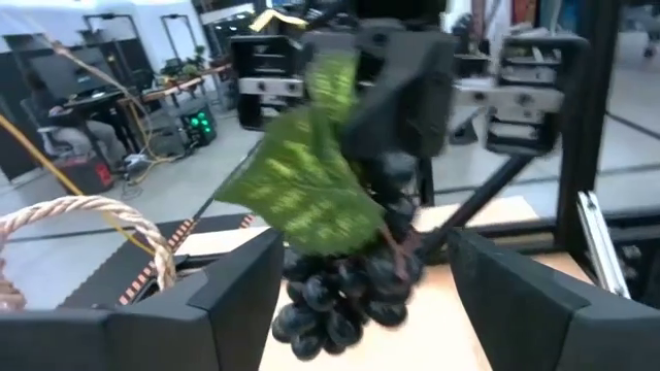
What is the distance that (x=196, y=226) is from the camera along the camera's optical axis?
262.5cm

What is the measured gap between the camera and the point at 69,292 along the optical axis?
2219 mm

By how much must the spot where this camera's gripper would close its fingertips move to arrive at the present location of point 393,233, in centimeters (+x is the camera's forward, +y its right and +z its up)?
(3.0, 1.5, 0.0)

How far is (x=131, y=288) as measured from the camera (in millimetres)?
2091

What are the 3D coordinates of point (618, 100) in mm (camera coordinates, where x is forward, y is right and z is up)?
(3471, 3004, 930)

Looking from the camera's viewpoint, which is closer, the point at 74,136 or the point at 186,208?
the point at 186,208

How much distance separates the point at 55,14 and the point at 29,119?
1.266 meters

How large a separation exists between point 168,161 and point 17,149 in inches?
73.37

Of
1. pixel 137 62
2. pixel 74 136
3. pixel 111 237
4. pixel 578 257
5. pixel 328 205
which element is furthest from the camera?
pixel 137 62

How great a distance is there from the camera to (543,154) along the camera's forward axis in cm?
17.4

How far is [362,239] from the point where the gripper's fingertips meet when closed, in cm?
1.6

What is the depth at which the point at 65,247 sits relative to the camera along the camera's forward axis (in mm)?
2825

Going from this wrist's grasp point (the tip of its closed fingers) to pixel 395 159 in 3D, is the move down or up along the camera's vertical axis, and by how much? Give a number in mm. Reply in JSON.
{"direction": "up", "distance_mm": 32}

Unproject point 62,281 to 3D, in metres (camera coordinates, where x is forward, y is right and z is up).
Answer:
(2.355, -1.930, -0.665)

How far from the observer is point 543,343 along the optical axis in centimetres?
6.4

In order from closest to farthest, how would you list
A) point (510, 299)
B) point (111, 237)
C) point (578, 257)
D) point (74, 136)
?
point (510, 299) < point (578, 257) < point (111, 237) < point (74, 136)

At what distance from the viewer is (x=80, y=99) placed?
372.4 centimetres

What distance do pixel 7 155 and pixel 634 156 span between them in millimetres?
6592

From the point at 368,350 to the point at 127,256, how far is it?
2584mm

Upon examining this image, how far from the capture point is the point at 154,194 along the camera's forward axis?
3.467m

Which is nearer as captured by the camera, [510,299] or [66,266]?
[510,299]

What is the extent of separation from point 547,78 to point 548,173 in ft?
9.020

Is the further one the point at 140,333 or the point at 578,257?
the point at 578,257

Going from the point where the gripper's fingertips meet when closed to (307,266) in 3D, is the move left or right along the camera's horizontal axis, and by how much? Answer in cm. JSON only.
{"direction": "left", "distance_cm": 2.2}

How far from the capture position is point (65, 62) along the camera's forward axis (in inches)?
143.75

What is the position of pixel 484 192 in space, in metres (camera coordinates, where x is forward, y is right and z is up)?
(0.496, 0.226, -0.005)

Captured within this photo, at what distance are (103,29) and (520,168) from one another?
528.5 centimetres
